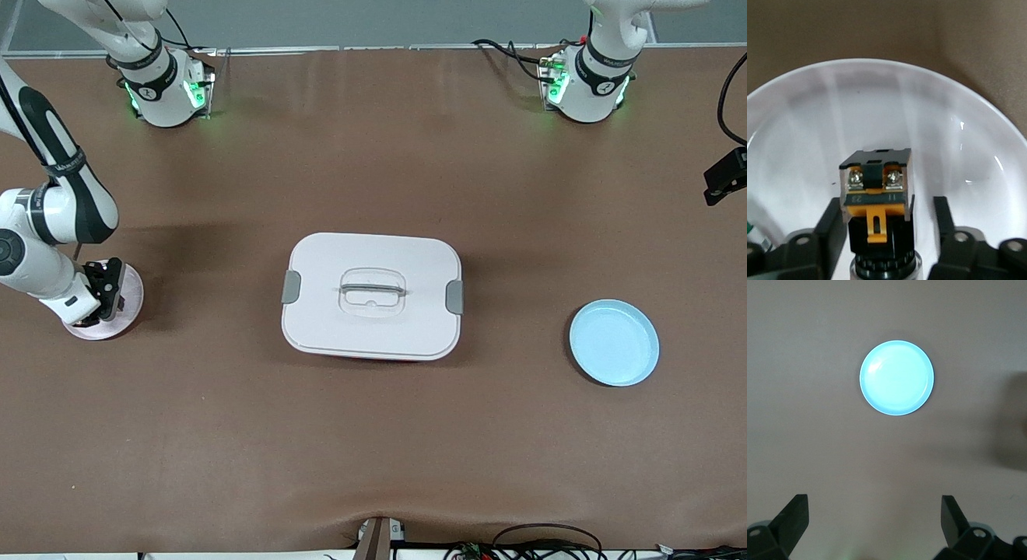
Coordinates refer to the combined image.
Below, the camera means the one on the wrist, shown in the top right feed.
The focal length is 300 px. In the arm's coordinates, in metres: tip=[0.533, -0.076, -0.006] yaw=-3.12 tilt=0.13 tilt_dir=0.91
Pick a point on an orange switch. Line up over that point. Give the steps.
Orange switch: at (877, 199)
Where the gripper would land: (888, 211)
Gap right in the picture ≈ 0.002 m
Gap up in the picture ≈ 0.029 m
Picture right, in the arm's axes = (cos(yaw), sin(yaw)) = (cos(-3.12), sin(-3.12)) = (-1.000, -0.022)
Picture up, in the arm's axes = (-sin(yaw), cos(yaw)) = (0.022, -1.000)
Move = gap right × picture right + gap up × picture up = 0.002 × (-1.000, -0.022) + 0.029 × (0.022, -1.000) = (-0.001, -0.029) m
New position = tip + move = (0.533, -0.076) + (-0.001, -0.029) = (0.532, -0.105) m
Distance to move = √((-0.001)² + (-0.029)²) = 0.029 m
Lined up to begin with (within 0.02 m)? 0.029 ≥ 0.02, so no
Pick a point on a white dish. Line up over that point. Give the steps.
White dish: at (984, 147)
Where the gripper would land: (888, 211)
Gap right in the picture ≈ 0.049 m
Gap up in the picture ≈ 0.040 m
Picture right, in the arm's axes = (cos(yaw), sin(yaw)) = (cos(-3.12), sin(-3.12)) = (-1.000, -0.022)
Picture up, in the arm's axes = (-sin(yaw), cos(yaw)) = (0.022, -1.000)
Move = gap right × picture right + gap up × picture up = 0.049 × (-1.000, -0.022) + 0.040 × (0.022, -1.000) = (-0.048, -0.041) m
New position = tip + move = (0.533, -0.076) + (-0.048, -0.041) = (0.485, -0.117) m
Distance to move = √((-0.048)² + (-0.041)²) = 0.063 m
Lined up to begin with (within 0.02 m)? 0.063 ≥ 0.02, so no
